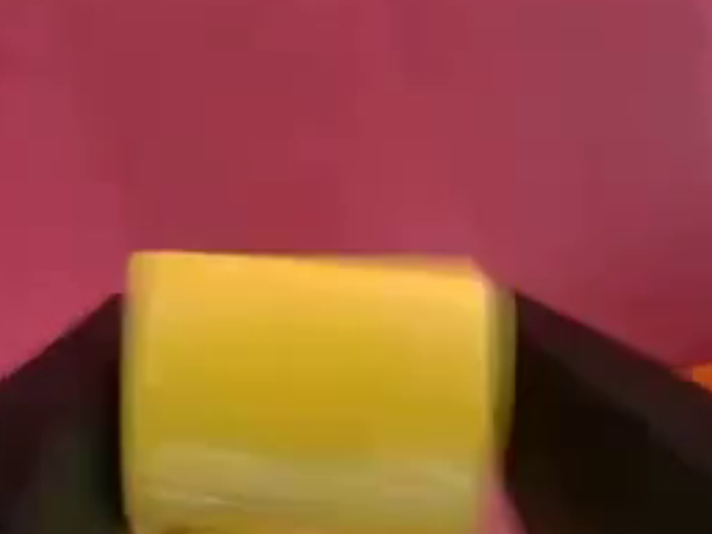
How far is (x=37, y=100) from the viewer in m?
0.145

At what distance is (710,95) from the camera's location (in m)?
0.149

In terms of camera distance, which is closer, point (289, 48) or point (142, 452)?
point (142, 452)

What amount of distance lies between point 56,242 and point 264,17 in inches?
2.06

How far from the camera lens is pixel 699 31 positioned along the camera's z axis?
0.147 meters

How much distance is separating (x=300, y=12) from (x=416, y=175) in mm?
33

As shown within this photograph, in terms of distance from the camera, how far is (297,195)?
150 millimetres

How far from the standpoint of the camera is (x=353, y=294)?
8.8 centimetres

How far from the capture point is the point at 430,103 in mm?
148

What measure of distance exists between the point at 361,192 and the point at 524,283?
0.031m

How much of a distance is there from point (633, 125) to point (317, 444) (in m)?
0.090

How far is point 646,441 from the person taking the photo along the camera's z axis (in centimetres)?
7.4

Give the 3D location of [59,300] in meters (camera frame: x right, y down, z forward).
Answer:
(-0.052, 0.006, 0.153)

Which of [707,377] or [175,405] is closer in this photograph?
[175,405]

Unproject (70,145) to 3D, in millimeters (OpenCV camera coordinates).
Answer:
(-48, -21, 147)

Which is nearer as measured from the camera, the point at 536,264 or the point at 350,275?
the point at 350,275

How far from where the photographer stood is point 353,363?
86mm

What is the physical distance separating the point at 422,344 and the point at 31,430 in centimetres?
3.6

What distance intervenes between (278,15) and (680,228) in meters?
0.074

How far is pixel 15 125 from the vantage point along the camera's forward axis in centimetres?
14.6

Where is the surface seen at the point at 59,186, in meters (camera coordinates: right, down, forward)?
(-0.051, -0.014, 0.149)
